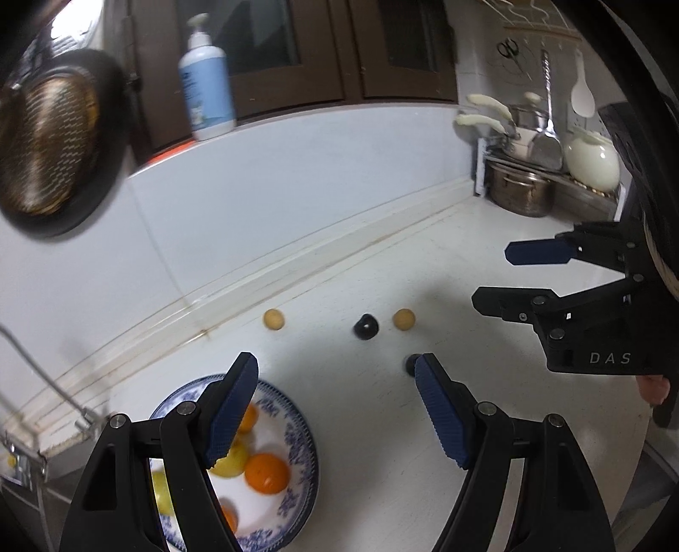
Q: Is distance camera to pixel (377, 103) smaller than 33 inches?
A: yes
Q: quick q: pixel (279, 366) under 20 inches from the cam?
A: yes
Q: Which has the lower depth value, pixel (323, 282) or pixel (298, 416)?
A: pixel (298, 416)
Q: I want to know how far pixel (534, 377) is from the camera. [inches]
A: approx. 8.6 inches
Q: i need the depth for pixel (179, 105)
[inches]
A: approx. 9.7 inches
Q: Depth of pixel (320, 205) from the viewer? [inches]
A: approx. 15.4 inches
